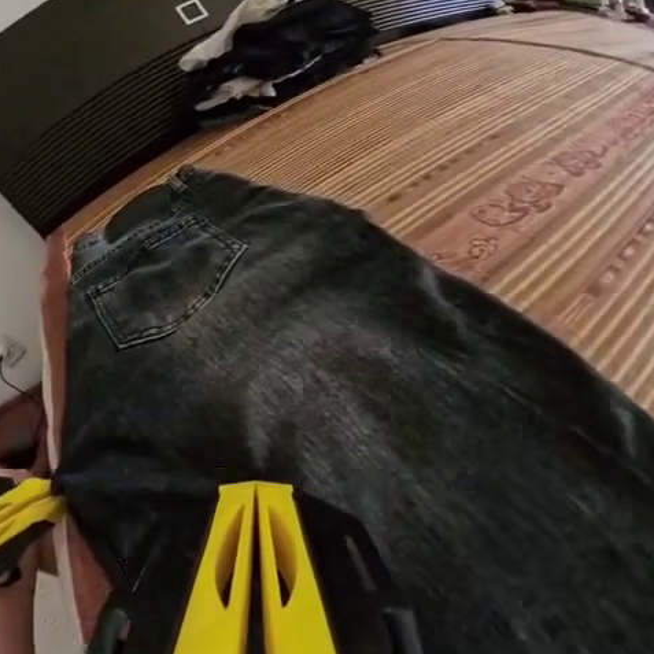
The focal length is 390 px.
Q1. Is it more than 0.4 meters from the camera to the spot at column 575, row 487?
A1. No.

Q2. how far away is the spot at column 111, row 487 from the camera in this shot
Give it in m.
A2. 0.242 meters.

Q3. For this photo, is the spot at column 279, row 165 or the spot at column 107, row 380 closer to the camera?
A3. The spot at column 107, row 380.

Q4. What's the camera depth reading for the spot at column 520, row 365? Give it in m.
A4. 0.234 meters.

